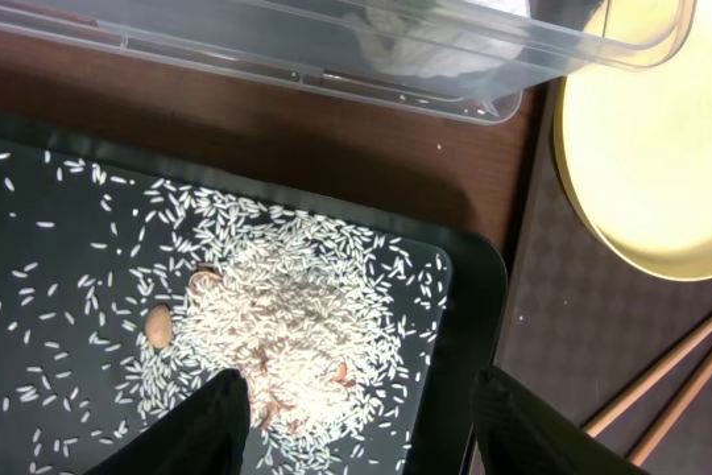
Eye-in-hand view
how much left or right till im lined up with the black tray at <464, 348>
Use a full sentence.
The arm's lateral step to align the jaws with the black tray at <464, 348> is 6.0 cm to the right.
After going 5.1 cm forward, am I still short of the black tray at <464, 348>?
yes
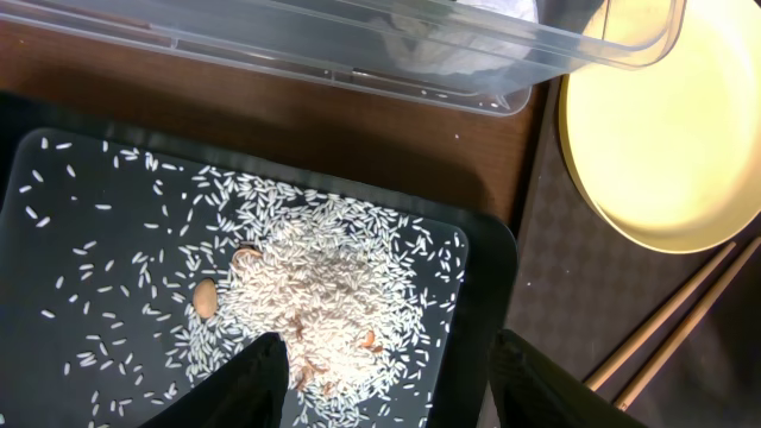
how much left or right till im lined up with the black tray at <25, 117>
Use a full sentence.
The arm's lateral step to align the jaws with the black tray is 16.6 cm to the left.
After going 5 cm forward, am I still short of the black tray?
yes
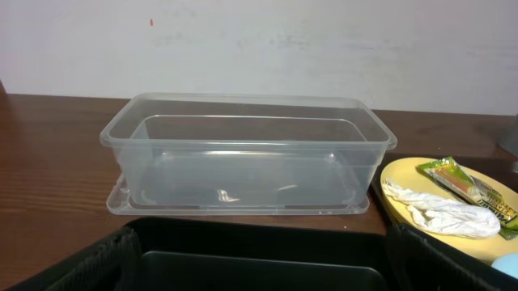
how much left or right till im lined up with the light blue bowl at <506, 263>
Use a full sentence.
The arm's lateral step to align the jaws with the light blue bowl is 21.4 cm to the right.
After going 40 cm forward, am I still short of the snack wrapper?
no
